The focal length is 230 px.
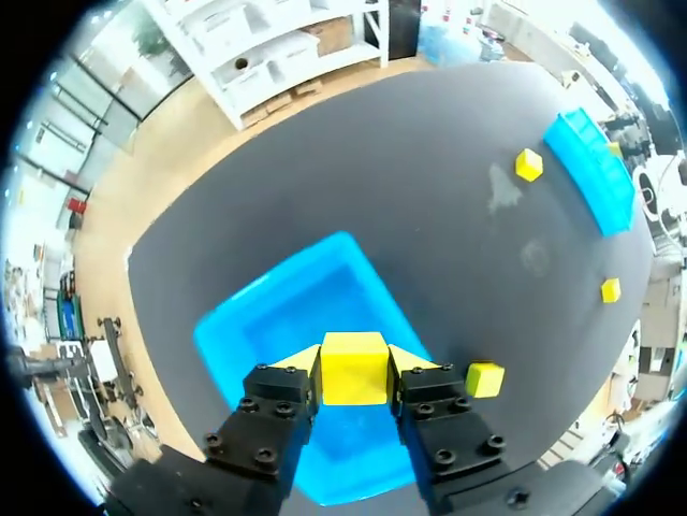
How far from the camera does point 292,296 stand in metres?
0.226

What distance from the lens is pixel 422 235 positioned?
234mm

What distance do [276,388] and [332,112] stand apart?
1.076 feet

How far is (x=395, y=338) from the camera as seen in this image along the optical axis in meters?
0.216

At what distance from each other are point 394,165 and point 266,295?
20.1 cm

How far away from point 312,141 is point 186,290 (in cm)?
26.3

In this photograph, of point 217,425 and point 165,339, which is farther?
point 165,339

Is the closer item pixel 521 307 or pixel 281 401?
pixel 281 401

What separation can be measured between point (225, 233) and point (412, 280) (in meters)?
0.229

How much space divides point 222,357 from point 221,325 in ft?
0.108

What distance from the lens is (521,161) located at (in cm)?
22.7

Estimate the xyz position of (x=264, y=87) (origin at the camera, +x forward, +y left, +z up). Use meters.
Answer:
(0.949, 0.521, 1.021)

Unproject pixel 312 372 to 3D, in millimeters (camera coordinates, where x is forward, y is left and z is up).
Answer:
(85, 17, -46)

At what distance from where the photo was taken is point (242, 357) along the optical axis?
208 mm

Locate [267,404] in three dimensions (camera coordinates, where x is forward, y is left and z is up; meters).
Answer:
(0.064, 0.030, -0.050)

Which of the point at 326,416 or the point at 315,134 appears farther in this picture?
the point at 315,134

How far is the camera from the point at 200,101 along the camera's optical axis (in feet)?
4.159

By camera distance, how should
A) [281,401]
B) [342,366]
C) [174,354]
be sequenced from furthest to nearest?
1. [174,354]
2. [342,366]
3. [281,401]

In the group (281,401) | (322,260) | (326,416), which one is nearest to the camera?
(281,401)

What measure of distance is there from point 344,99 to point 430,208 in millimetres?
211

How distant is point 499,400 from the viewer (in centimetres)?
19.5

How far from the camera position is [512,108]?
262 millimetres

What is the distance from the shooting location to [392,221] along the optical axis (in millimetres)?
238
